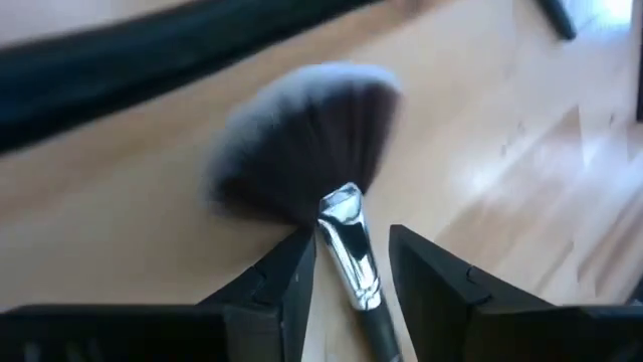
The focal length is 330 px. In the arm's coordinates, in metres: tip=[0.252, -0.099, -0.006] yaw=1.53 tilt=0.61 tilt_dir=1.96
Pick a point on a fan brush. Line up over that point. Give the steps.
Fan brush: at (324, 181)
Where the gripper would land: (345, 237)
Offset right in the picture ≈ -0.004 m
Offset up in the picture ≈ 0.020 m
Picture right, in the arm's axes = (cos(yaw), sin(yaw)) = (cos(1.53), sin(1.53)) = (0.041, 0.999)
Picture up, in the arm's axes = (-sin(yaw), cos(yaw)) = (-0.999, 0.041)
Move = offset right × picture right + offset up × picture up = -0.004 × (0.041, 0.999) + 0.020 × (-0.999, 0.041) = (-0.020, -0.003) m
Goal = tip + move = (0.252, -0.099) + (-0.020, -0.003) = (0.232, -0.102) m
Length of the move = √((-0.020)² + (-0.003)²) = 0.02022 m
Lined up already (within 0.02 m)? 0.02022 ≥ 0.02, so no
